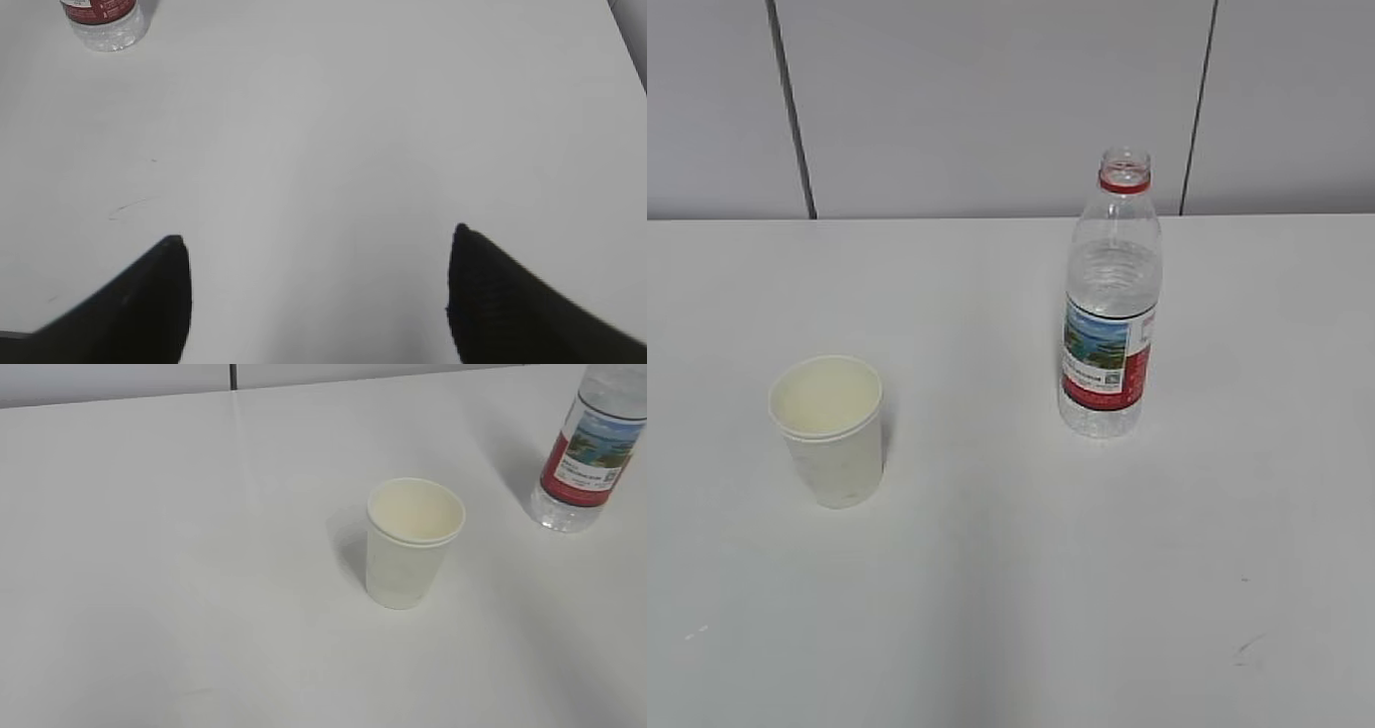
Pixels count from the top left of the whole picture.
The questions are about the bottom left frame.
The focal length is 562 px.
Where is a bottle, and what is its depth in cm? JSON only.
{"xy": [591, 455], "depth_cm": 45.2}
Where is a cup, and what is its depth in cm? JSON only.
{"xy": [413, 540], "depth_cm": 38.7}
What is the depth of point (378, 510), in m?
0.42
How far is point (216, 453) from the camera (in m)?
0.60
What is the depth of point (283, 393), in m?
0.69
